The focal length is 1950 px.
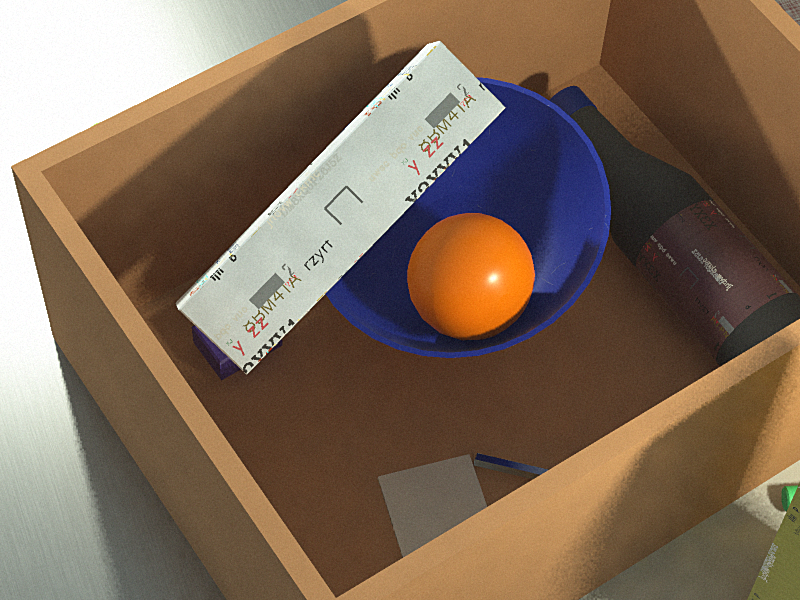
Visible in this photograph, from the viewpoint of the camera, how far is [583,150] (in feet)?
3.424

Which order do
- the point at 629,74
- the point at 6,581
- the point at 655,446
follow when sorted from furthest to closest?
the point at 629,74 → the point at 6,581 → the point at 655,446

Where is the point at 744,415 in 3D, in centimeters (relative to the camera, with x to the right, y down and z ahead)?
(17.3, 5.8, 98.2)

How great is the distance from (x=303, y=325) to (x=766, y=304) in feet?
0.874

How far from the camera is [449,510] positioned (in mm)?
1077

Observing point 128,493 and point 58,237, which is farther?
point 128,493

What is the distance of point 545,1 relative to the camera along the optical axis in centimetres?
115.3

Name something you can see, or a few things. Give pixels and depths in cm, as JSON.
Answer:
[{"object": "tile", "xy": [430, 500], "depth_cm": 108.0}]

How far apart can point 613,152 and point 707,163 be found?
70mm

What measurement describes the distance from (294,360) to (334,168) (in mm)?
175

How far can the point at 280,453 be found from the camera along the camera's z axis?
109.7cm

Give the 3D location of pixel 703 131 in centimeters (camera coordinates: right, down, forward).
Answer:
(18.3, -10.1, 117.5)

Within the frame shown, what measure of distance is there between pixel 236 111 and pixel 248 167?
0.056 meters

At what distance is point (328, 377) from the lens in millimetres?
1123

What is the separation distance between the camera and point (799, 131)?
3.551 ft

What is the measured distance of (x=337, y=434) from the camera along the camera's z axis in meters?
1.104

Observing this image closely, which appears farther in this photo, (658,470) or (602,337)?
(602,337)

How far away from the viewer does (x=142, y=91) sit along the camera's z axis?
1232 millimetres
